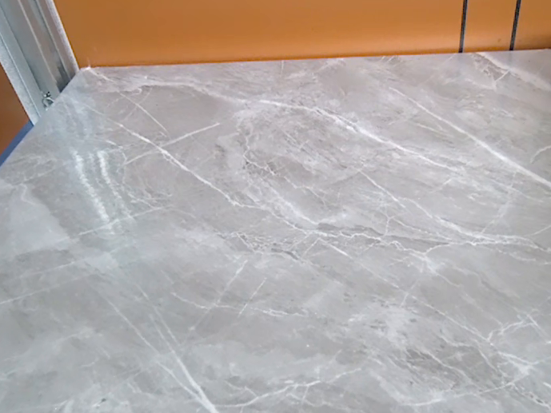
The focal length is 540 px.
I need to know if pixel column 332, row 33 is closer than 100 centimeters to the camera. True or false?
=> True
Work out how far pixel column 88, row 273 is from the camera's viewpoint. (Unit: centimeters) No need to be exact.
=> 27 centimeters
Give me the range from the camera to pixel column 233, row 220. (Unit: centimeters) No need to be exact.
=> 29 centimeters
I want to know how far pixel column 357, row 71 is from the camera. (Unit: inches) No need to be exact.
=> 15 inches
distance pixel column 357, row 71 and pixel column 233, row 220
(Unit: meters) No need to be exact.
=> 0.16 meters
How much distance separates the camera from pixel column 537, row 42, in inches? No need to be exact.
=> 16 inches
